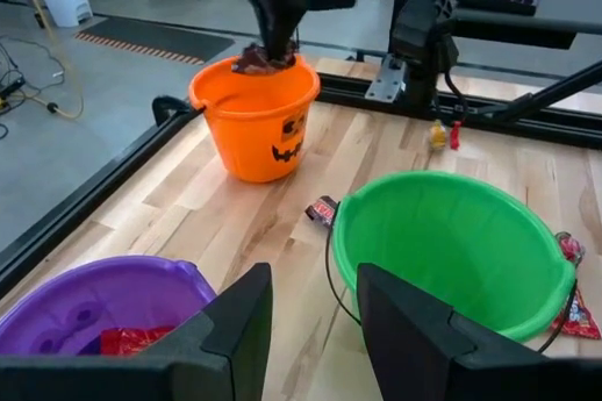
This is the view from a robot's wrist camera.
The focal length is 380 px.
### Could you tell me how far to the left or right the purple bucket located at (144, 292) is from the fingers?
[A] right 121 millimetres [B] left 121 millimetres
[B] left 121 millimetres

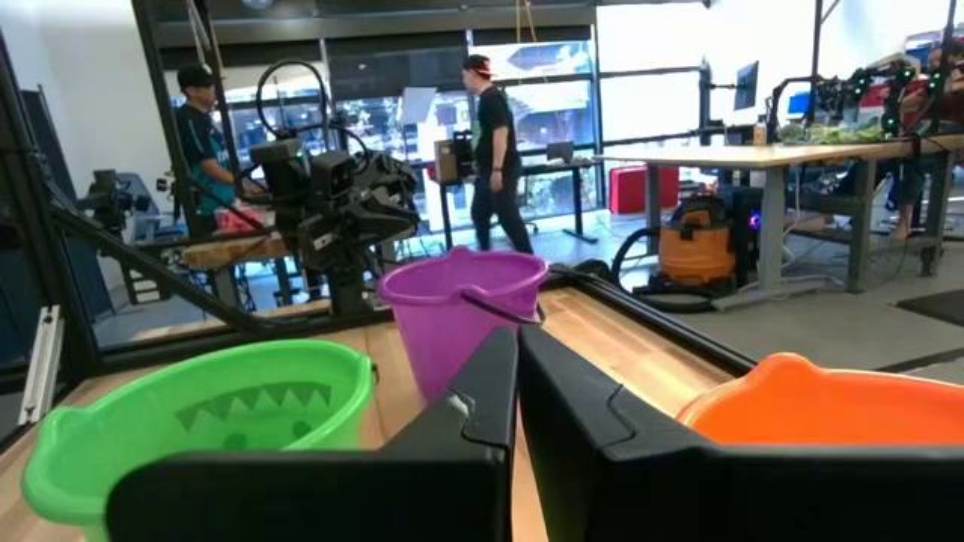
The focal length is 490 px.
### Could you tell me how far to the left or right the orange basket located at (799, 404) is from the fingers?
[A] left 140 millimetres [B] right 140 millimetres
[B] right 140 millimetres

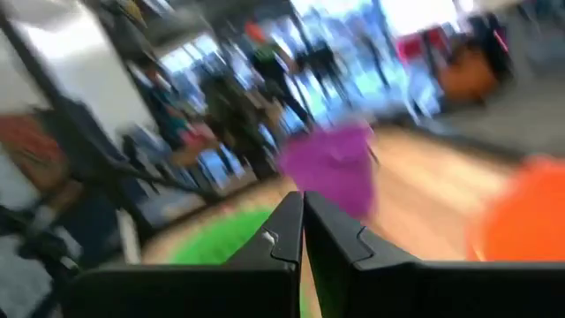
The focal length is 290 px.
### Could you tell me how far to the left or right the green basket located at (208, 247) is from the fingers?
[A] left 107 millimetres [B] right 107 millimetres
[A] left 107 millimetres

